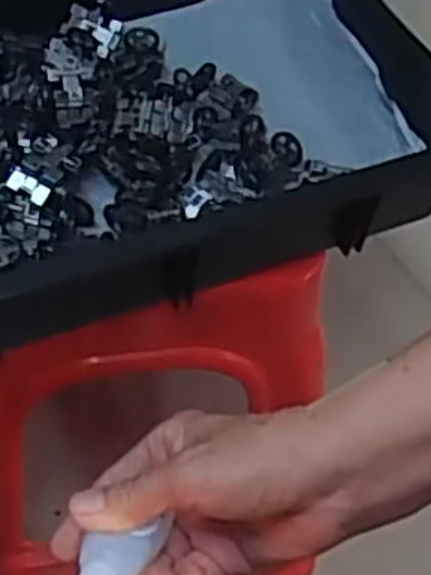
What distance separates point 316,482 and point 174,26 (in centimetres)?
48.0

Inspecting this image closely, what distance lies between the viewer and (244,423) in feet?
1.385

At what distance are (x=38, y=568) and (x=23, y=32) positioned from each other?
464 mm

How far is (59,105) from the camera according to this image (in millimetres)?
639

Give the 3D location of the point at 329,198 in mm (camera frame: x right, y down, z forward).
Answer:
(72, -56, 589)

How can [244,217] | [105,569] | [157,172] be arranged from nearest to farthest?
1. [105,569]
2. [244,217]
3. [157,172]

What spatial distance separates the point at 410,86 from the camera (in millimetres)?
666

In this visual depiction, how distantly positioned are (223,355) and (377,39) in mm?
260

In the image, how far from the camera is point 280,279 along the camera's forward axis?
2.128 ft

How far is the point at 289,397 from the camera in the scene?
2.350 feet

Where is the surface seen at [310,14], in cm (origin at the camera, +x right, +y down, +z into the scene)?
(7.7, -21.8, 73.2)

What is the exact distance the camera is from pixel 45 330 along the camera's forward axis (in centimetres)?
57.6

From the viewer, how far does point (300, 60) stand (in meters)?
0.733

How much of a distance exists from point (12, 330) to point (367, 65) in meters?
0.334

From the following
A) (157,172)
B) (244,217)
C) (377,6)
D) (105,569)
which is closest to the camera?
(105,569)

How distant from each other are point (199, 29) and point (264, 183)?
0.198 metres

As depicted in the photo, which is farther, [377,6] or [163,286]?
[377,6]

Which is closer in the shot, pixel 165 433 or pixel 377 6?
pixel 165 433

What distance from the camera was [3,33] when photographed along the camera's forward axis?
70.6cm

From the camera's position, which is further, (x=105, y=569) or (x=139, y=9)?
(x=139, y=9)

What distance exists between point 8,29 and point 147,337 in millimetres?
269

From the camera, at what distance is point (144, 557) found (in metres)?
0.427

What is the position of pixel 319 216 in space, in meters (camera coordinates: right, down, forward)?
(0.066, -0.046, 0.599)
